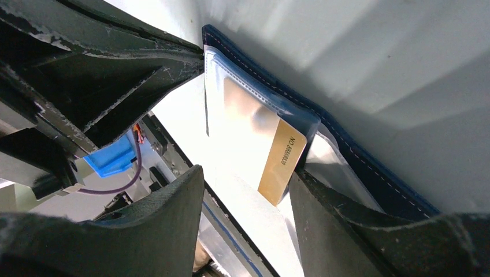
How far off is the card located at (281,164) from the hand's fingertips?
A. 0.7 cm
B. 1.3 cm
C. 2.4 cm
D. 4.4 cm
C
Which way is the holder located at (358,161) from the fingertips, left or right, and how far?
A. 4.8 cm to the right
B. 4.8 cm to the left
A
